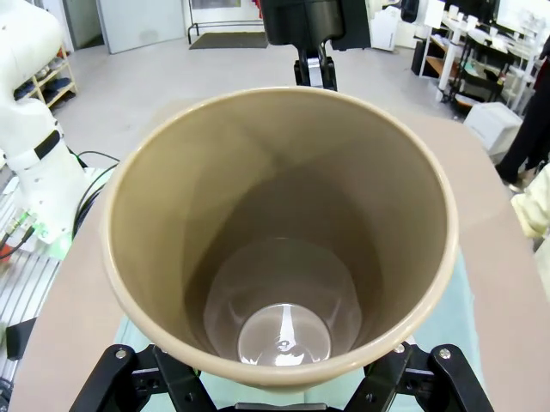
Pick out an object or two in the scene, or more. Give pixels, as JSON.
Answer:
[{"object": "cup", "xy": [279, 233]}]

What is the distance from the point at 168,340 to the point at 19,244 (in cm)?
58.3

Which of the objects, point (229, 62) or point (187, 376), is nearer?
point (187, 376)

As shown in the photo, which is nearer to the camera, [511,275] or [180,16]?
[511,275]

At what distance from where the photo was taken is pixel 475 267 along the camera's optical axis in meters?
0.30

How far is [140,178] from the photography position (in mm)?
101

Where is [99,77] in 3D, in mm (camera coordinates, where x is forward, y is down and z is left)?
(2677, -1419, 1880)

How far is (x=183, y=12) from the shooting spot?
3.05 meters

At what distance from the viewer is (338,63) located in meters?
2.69

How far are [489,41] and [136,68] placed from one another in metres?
3.23

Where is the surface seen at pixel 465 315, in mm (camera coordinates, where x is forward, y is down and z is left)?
(245, 96, -175)

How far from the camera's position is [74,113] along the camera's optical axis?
2.20m

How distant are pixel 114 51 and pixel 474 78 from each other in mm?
3893

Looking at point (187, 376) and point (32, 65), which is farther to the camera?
point (32, 65)

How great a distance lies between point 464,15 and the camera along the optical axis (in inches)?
79.80

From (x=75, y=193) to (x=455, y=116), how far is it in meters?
2.57

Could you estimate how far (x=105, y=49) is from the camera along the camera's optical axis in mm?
3371

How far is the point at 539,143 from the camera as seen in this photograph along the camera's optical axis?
4.769 ft
